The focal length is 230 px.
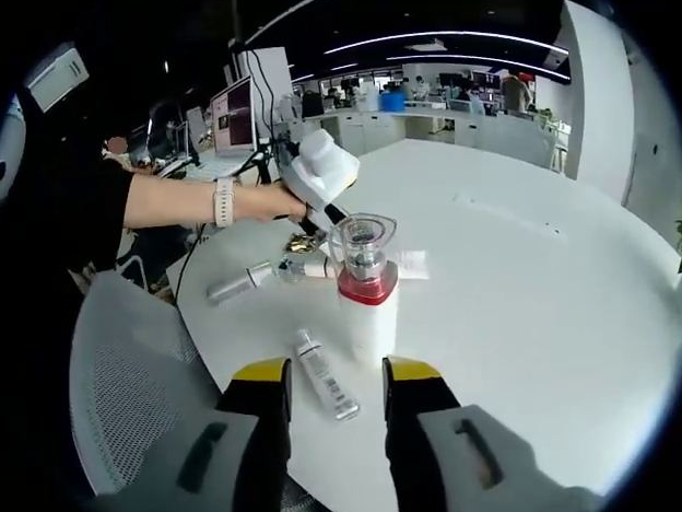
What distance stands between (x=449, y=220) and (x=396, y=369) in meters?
0.395

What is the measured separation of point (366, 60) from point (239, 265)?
5551mm

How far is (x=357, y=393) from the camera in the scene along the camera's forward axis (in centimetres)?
20.8

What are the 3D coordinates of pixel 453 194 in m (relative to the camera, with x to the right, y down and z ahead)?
(0.274, -0.151, 0.503)

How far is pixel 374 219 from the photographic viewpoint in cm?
14.7

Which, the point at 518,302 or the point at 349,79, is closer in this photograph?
the point at 518,302

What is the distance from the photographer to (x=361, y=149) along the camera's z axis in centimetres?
278.1

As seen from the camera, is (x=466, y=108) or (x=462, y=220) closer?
(x=462, y=220)

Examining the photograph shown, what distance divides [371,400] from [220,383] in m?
0.185

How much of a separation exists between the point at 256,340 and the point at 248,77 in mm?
623

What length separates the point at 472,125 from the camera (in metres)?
1.642

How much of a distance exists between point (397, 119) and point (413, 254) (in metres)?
2.617

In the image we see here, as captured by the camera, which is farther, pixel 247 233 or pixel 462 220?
pixel 247 233

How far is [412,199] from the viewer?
0.504 m

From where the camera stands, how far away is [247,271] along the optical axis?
34.6cm

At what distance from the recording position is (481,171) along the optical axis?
2.003ft

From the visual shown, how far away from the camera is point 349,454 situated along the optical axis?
0.156 metres

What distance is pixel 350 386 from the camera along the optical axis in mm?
215

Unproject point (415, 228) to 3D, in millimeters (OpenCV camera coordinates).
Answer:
(140, -52, 415)

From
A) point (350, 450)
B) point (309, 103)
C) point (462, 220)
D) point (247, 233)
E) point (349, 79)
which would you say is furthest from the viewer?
point (349, 79)

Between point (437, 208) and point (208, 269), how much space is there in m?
0.501

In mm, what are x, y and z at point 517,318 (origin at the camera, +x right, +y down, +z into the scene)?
(231, 82, 228)

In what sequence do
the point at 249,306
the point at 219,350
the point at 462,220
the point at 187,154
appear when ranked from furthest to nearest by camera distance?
the point at 187,154 → the point at 462,220 → the point at 249,306 → the point at 219,350
